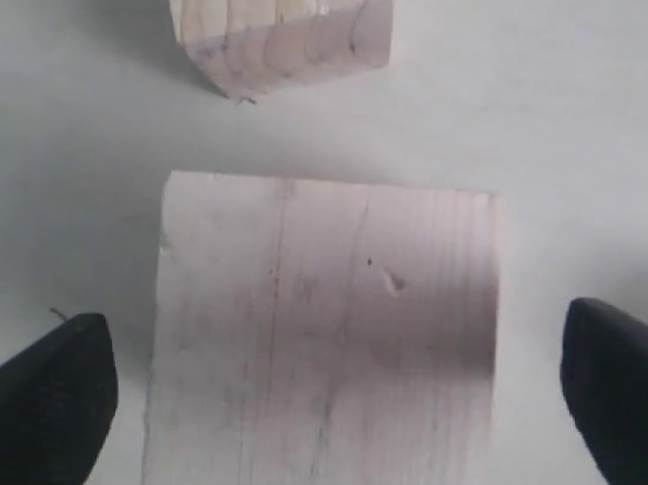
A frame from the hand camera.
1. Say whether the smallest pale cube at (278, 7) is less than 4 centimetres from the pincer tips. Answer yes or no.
no
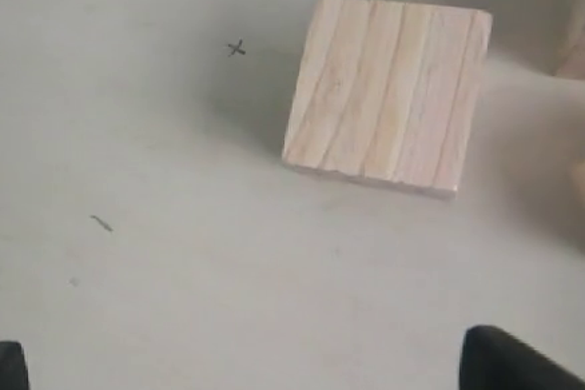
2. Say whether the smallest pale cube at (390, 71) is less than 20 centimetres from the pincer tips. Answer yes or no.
yes
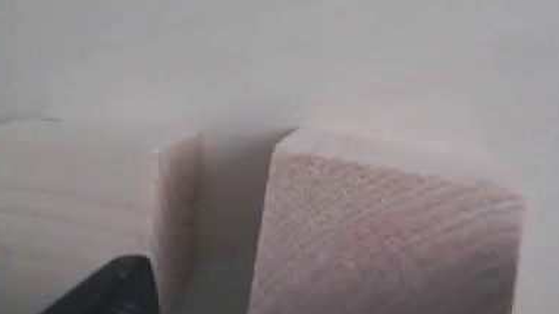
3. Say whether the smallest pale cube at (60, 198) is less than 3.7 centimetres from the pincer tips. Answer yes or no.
no
